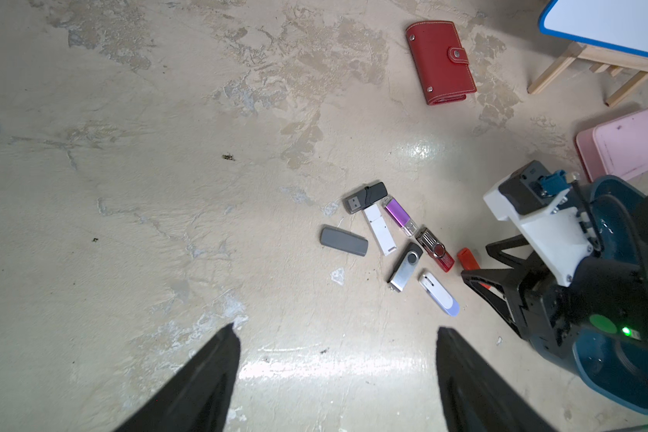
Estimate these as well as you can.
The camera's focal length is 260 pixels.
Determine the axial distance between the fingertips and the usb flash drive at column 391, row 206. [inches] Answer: Looks like 8.2 inches.
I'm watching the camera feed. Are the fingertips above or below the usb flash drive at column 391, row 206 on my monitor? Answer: In the shot, the fingertips are below the usb flash drive at column 391, row 206.
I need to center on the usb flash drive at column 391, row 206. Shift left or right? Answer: Confirmed: right.
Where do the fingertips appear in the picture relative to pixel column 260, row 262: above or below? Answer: In the picture, the fingertips are below pixel column 260, row 262.
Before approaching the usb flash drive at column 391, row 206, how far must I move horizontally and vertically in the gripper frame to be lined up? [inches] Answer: It's 2.3 inches right and 2.5 inches down in the gripper's frame.
